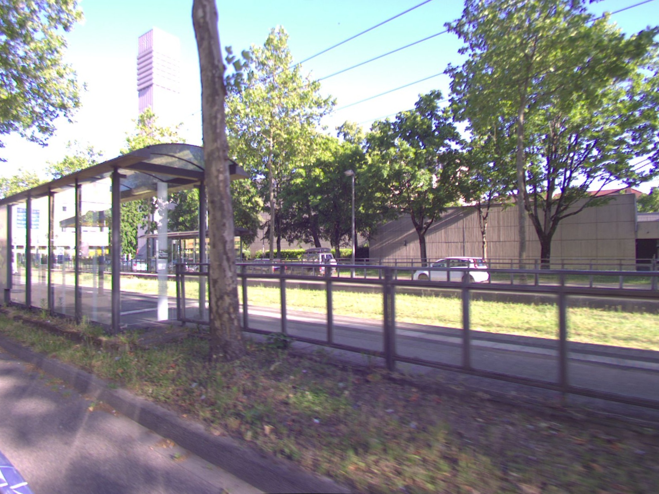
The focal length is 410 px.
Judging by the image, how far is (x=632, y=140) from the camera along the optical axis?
78.1 ft

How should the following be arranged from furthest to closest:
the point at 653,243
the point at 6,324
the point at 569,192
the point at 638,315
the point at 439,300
the point at 653,243 > the point at 569,192 > the point at 439,300 > the point at 638,315 > the point at 6,324

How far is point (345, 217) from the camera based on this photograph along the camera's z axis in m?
41.2

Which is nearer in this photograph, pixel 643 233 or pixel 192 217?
pixel 643 233

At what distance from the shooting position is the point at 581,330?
7.22 m

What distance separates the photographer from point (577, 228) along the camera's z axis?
3340cm

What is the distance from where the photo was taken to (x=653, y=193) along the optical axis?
260 ft

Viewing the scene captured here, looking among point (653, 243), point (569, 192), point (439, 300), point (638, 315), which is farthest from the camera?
point (653, 243)

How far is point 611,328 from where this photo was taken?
7354mm

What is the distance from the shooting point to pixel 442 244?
39828mm

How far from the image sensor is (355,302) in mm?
12414

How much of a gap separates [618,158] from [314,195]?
20.4m

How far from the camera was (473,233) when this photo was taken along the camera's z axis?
38131 mm

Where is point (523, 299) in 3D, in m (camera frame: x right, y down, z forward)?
(5.14, 1.37, 11.17)

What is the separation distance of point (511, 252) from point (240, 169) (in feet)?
113

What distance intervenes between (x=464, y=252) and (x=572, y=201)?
8.81m

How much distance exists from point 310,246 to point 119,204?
50.7m

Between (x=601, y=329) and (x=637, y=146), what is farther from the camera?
(x=637, y=146)

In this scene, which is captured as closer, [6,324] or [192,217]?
[6,324]

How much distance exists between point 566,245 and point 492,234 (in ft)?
18.7

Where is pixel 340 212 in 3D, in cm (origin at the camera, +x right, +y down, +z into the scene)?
(107, -337, 4093)

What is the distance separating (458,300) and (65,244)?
9.88 meters

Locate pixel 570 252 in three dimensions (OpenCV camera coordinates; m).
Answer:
(19.19, 0.46, 33.69)
